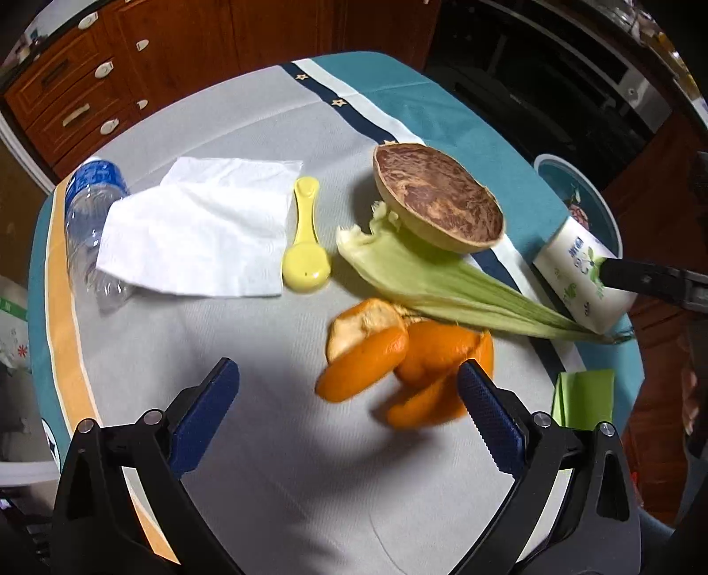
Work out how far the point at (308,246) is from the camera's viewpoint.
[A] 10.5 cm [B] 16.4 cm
B
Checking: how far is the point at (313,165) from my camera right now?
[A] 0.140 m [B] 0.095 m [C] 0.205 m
C
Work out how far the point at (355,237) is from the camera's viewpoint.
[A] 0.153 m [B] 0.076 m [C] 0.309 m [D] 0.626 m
A
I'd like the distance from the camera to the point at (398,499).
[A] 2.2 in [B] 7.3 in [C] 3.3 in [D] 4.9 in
D
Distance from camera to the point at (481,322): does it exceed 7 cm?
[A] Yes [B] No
A
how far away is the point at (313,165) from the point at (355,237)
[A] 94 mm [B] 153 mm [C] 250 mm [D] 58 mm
A
